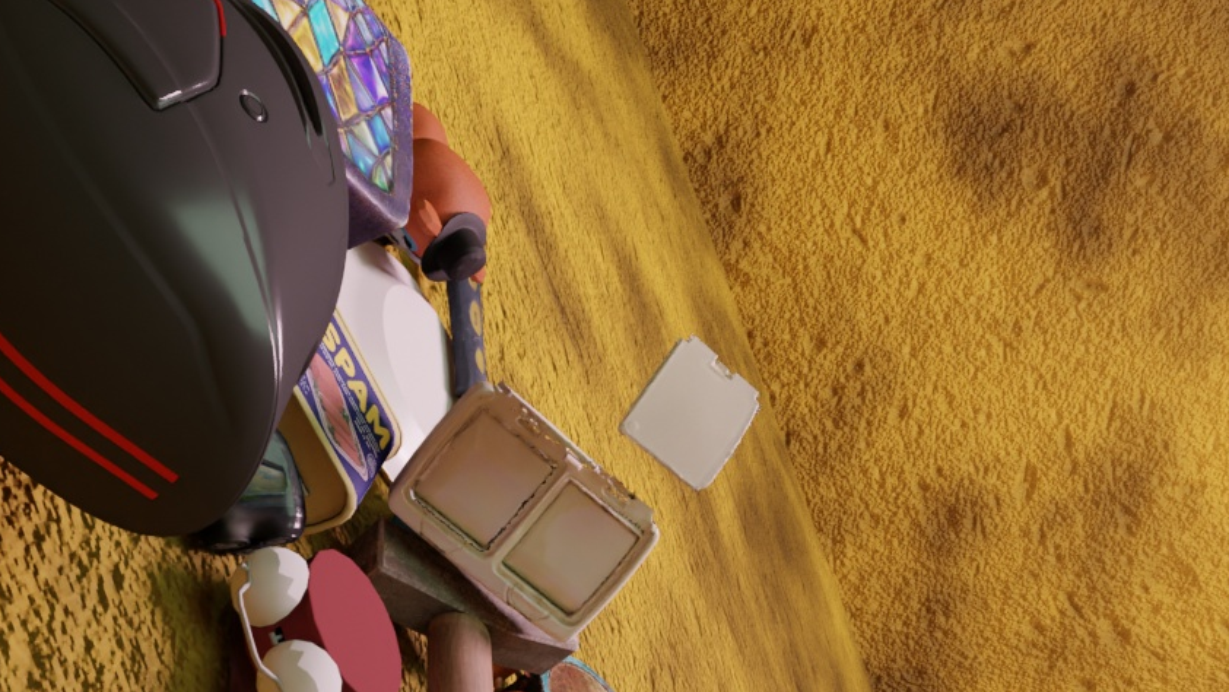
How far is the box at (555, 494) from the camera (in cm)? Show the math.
Edge pixels: (694, 337), (480, 589)
Actual span ≈ 18.3 cm
Span in the image = √((694 - 480)² + (589 - 337)²) = 331 px
Focal length ≈ 1340 px
Depth = focal length × actual span / span in the image = 1340 × 18.3 / 331 = 74.1 cm
